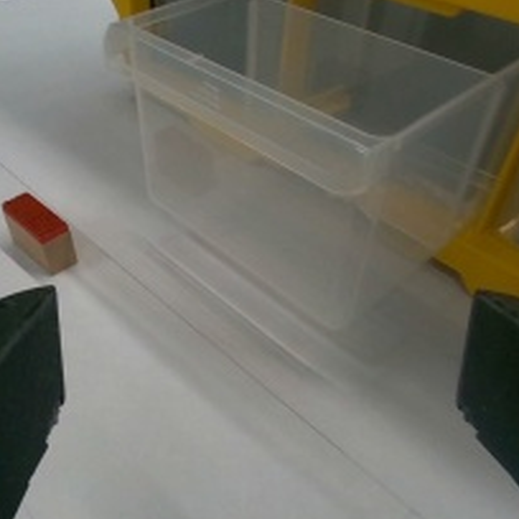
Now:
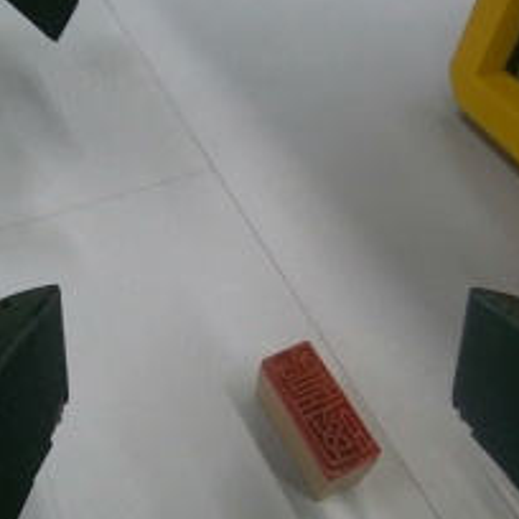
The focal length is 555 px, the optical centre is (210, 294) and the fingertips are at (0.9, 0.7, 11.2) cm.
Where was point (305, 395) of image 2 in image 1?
[25, 212]
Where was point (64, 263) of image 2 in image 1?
out of view
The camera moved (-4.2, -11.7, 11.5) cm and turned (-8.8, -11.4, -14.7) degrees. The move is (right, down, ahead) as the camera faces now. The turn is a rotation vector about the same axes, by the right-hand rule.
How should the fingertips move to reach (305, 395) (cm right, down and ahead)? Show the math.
Same point in image 1: (25, 212)
Lens distortion: small
With the camera's turn undone = (25, 212) rotated by (8.8, 11.4, 14.7) degrees = (173, 97)
Parallax in y = 97 − 395 = -298 px
Pixels from centre = 97 − 294 = -197 px
Depth = (focal length × move down − pixels from centre × move ahead) / parallax = (555 × (-11.7) − (-197) × 11.5) / (-298) = (-6493.5 − (-2265.5)) / (-298) = -4228 / (-298) = 14.2 cm
Right of the camera = (x − centre x) × depth / focal length = (305 − 210) × 14.2 / 555 = 2.4 cm
Down from the camera = (y − centre y) × depth / focal length = (395 − 294) × 14.2 / 555 = 2.6 cm
From the fingertips = (right, down, depth) − fingertips = (2.4, 2.6, 14.2) − (0.9, 0.7, 11.2) = (1.5, 1.9, 3.0) cm
Between the fingers? no
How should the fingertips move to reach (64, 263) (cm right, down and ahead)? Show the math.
Same point in image 1: out of view, so can't triangulate
Estimated depth ≈ 19.4 cm
Right of the camera = (x − centre x) × depth / focal length = (64 − 210) × 19.4 / 555 = -5.1 cm
Down from the camera = (y − centre y) × depth / focal length = (263 − 294) × 19.4 / 555 = -1.1 cm
From the fingertips = (right, down, depth) − fingertips = (-5.1, -1.1, 19.4) − (0.9, 0.7, 11.2) = (-6.0, -1.8, 8.2) cm
Between the fingers? no
